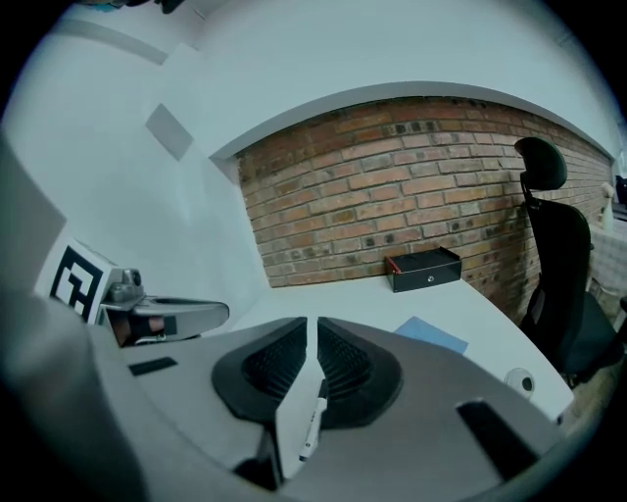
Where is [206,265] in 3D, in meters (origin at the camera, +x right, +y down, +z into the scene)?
(-0.373, 0.064, 0.453)

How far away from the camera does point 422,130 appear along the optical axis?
0.402 meters

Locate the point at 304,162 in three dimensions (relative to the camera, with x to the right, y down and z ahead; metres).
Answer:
(-0.034, -0.341, 0.548)

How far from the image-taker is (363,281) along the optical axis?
566mm

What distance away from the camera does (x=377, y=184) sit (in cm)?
50.4

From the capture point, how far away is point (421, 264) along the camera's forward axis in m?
0.425

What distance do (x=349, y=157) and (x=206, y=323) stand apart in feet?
2.026

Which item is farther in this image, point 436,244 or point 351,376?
point 436,244

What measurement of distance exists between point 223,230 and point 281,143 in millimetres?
437

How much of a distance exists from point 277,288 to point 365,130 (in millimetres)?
786

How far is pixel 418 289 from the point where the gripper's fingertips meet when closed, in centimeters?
46.8

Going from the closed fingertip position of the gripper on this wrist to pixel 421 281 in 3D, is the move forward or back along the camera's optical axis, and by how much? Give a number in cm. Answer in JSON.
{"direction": "forward", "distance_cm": 29.6}

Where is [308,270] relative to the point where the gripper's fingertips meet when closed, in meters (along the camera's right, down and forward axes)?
(-0.013, 0.050, 0.545)

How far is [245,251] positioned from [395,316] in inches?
24.17

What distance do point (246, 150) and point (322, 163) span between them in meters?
0.378

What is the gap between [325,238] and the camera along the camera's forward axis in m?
0.599

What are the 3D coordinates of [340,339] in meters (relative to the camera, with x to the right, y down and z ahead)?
(0.015, 0.051, 0.073)

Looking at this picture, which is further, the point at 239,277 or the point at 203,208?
the point at 239,277

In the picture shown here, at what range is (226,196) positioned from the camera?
572 mm

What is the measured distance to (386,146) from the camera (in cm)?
45.8

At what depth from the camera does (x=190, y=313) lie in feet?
0.350

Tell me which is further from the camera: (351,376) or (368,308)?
(368,308)

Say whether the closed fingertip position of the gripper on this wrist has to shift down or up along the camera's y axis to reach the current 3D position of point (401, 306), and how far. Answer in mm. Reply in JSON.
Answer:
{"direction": "down", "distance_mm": 116}

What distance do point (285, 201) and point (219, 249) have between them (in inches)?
12.87

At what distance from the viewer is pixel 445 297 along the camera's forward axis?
32.8 cm
